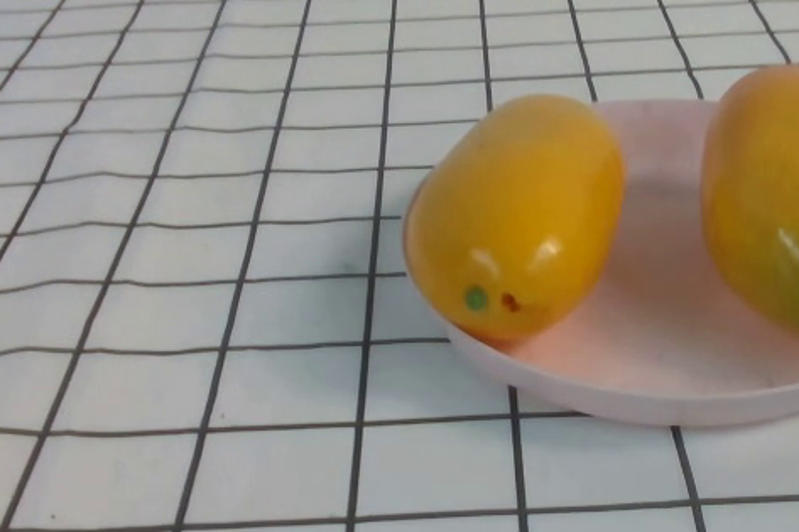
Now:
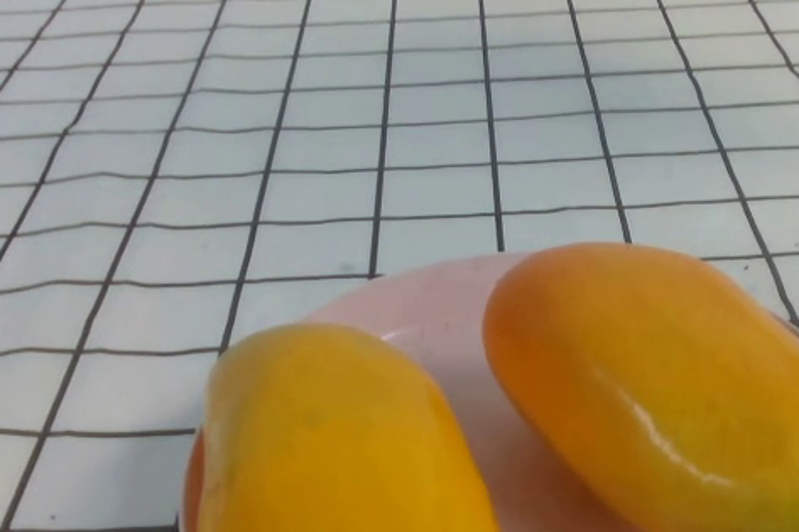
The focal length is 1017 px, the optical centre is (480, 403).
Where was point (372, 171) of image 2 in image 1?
[373, 170]
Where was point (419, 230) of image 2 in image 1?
hidden
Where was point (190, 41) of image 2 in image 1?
[190, 40]
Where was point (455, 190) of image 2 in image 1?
hidden
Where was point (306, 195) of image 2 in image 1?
[307, 194]
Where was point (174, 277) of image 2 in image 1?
[176, 276]
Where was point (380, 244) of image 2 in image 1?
[382, 242]
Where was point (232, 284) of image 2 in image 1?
[233, 283]
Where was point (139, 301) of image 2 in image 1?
[140, 300]
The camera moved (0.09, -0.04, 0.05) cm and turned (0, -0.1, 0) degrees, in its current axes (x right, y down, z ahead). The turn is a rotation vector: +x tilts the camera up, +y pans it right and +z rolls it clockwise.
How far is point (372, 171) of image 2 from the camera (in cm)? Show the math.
Same point in image 1: (373, 170)
Lens distortion: small
With the camera's turn undone = (373, 170) rotated by (0, 0.1, 0) degrees = (375, 170)
Disparity in x = 375 − 372 = 3 px, too small to triangulate
Estimated depth ≈ 43.2 cm
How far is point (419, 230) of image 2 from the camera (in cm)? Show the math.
Same point in image 1: hidden, so can't triangulate
Estimated depth ≈ 39.5 cm
